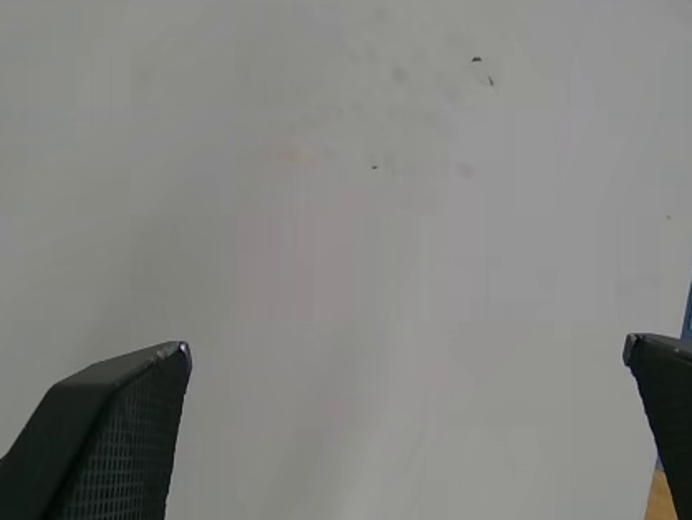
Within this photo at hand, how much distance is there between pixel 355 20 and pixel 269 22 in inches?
1.44

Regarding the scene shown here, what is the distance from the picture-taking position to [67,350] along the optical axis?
192mm

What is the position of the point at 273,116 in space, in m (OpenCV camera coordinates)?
(-0.027, -0.052, 0.241)

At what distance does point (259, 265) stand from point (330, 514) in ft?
0.279

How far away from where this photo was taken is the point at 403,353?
22.9 cm

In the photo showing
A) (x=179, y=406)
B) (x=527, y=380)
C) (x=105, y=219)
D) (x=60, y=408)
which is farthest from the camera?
(x=527, y=380)

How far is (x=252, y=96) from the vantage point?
0.789 feet

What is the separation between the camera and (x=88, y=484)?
6.4 cm

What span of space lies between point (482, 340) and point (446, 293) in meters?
0.022

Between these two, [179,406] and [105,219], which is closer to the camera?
[179,406]

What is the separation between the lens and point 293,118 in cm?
24.4

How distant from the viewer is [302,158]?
0.240 metres

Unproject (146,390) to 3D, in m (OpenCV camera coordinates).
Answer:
(-0.026, 0.017, 0.082)

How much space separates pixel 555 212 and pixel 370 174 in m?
0.083

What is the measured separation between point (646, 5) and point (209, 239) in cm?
25.8

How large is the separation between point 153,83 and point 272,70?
0.147 ft

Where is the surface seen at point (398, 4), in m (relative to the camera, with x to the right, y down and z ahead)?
(0.022, -0.106, 0.276)

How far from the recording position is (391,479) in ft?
0.699

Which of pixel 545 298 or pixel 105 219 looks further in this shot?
pixel 545 298

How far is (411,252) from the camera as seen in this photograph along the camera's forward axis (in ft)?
0.800

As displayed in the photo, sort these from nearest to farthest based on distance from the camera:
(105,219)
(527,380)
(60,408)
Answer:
(60,408)
(105,219)
(527,380)

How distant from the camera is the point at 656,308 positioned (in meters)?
0.274

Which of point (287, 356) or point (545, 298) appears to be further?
point (545, 298)
